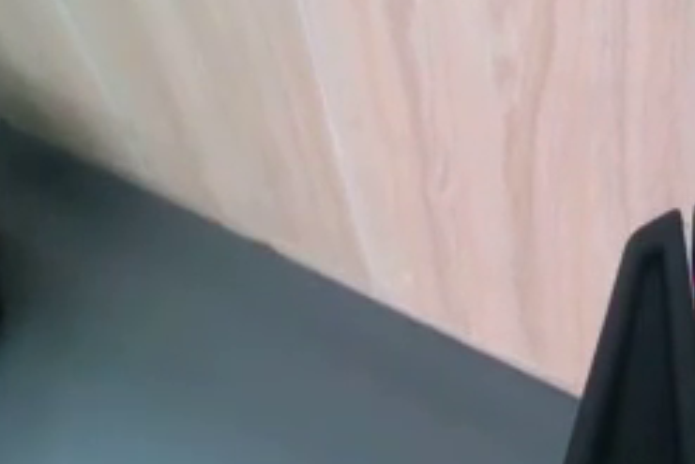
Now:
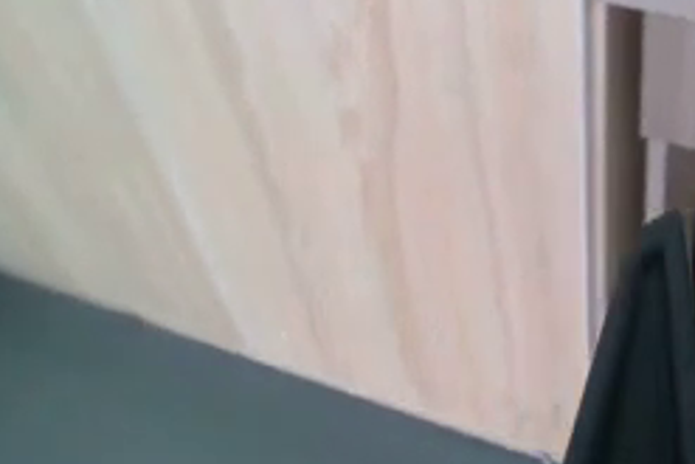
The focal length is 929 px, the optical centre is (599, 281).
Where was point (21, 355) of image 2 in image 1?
[164, 271]
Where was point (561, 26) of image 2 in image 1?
out of view
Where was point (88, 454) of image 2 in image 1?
[216, 367]
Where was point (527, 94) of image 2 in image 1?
[678, 54]
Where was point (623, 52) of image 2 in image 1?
out of view
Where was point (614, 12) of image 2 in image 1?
out of view
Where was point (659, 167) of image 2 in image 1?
out of view
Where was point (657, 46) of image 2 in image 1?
out of view
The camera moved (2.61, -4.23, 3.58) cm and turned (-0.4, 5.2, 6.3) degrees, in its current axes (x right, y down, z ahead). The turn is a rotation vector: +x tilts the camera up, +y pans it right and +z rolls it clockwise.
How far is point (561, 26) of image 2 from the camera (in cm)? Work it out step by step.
Same point in image 1: out of view, so can't triangulate
Depth ~ 58.1 cm
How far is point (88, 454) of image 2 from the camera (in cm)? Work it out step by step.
Same point in image 1: (216, 367)
Lens distortion: small
Corrected for the turn = (216, 367) rotated by (0.4, -5.2, -6.3) degrees = (126, 412)
Shift in y = 412 - 454 = -42 px
Pixels from centre = 412 - 281 = 131 px
Depth = (focal length * move down - pixels from centre * move ahead) / shift = (929 * (-4.23) - 131 * 3.58) / (-42) = (-3929.67 - 468.98) / (-42) = -4398.65 / (-42) = 104.7 cm
